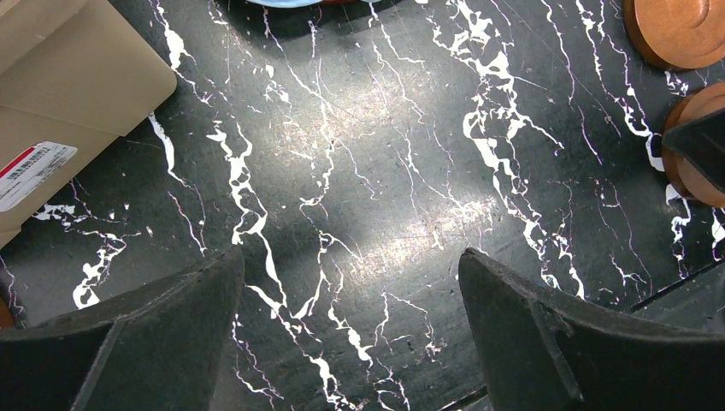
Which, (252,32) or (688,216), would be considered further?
(688,216)

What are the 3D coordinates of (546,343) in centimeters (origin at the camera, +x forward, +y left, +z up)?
(8.2, -4.3, -3.0)

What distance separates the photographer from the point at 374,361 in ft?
0.974

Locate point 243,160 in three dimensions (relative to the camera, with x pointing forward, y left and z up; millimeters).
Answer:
(275, 84, 36)

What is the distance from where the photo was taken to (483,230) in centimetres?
30.4

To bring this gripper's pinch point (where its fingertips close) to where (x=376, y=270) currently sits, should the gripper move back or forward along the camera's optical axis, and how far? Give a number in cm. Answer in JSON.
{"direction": "forward", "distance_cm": 14.4}

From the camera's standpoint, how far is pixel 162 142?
267mm

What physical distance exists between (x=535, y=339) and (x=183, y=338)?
0.090m

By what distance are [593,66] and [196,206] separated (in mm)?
343

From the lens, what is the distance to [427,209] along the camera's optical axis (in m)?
0.297

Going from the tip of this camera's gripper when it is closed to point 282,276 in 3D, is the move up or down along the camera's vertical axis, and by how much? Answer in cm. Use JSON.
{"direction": "down", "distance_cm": 3.4}

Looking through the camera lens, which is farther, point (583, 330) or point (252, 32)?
point (252, 32)

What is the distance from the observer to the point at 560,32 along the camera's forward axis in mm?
304

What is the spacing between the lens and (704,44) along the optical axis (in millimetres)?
313

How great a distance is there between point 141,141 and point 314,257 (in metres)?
0.151

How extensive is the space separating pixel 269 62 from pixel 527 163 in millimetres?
220

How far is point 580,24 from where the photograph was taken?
12.05 inches

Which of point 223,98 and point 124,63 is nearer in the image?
point 124,63

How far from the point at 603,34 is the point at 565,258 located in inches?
7.56

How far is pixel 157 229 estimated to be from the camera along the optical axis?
27.0cm

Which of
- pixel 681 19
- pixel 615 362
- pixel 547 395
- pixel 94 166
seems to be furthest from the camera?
pixel 681 19

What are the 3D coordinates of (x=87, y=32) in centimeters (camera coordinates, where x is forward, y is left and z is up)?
(15.2, 11.2, 7.4)

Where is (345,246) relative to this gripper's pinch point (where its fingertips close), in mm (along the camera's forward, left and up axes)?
(140, 5, -11)

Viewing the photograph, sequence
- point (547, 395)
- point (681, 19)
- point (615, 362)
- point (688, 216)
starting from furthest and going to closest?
point (688, 216) > point (681, 19) > point (547, 395) > point (615, 362)

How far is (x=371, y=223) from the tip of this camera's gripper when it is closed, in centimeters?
14.2

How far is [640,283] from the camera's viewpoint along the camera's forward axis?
327mm
